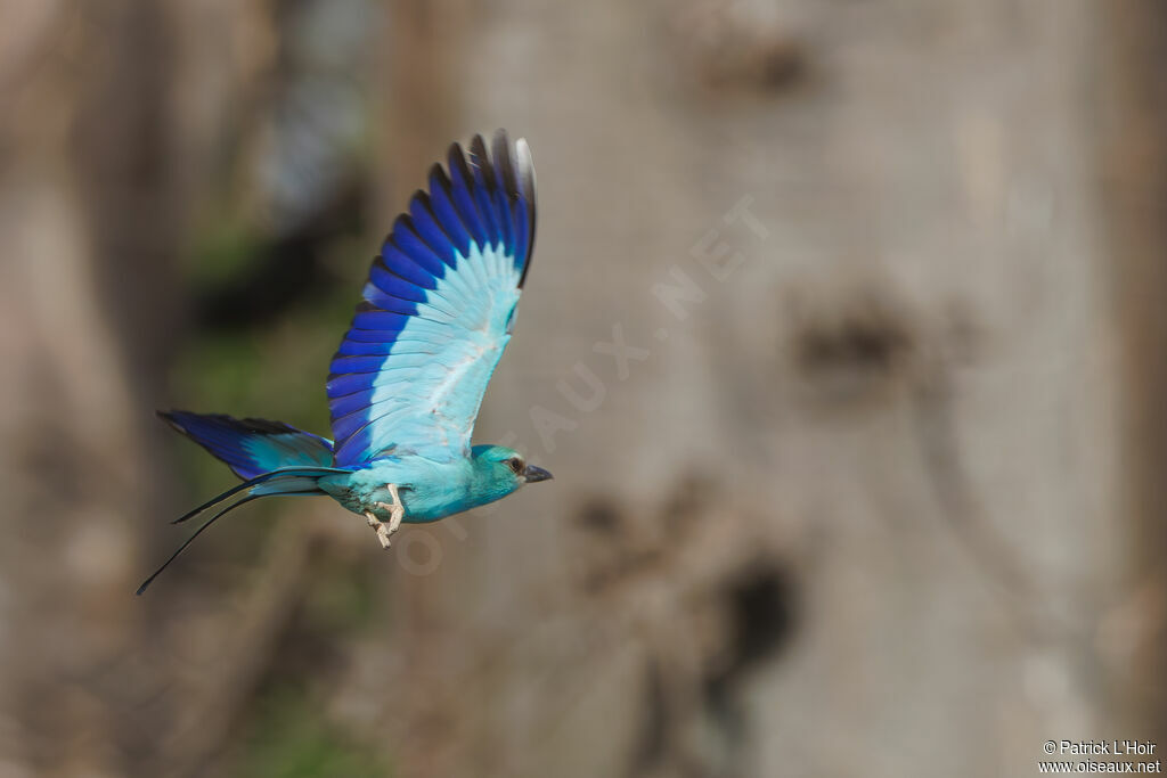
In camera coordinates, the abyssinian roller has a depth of 1.57m.
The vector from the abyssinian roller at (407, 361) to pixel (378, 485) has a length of 0.16m.
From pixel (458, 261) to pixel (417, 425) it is 0.15m.
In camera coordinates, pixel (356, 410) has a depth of 1.53m.
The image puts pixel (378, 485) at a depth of 1.45m.
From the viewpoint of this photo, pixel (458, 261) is 1.56m away.
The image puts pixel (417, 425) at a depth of 1.52m.
